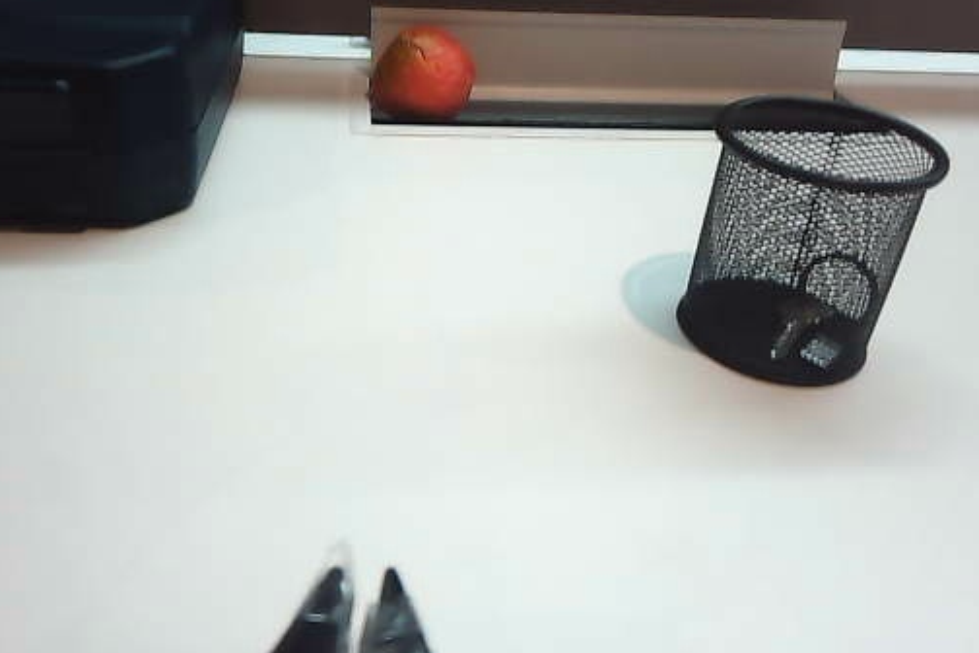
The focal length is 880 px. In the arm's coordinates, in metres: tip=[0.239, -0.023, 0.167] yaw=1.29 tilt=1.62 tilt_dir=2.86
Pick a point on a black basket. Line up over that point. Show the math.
Black basket: at (807, 238)
Spot straight below the gripper: below the picture
Error right in the picture ≈ 0.150 m
Error up in the picture ≈ 0.249 m
Picture right, in the arm's axes = (cos(yaw), sin(yaw)) = (cos(1.29), sin(1.29)) = (0.277, 0.961)
Picture up, in the arm's axes = (-sin(yaw), cos(yaw)) = (-0.961, 0.277)
Move = error right · picture right + error up · picture up = 0.150 · (0.277, 0.961) + 0.249 · (-0.961, 0.277) = (-0.198, 0.213) m
New position = tip + move = (0.239, -0.023) + (-0.198, 0.213) = (0.041, 0.190) m
Length of the move = √((-0.198)² + 0.213²) = 0.291 m
Already lined up (within 0.02 m)? 0.291 ≥ 0.02, so no
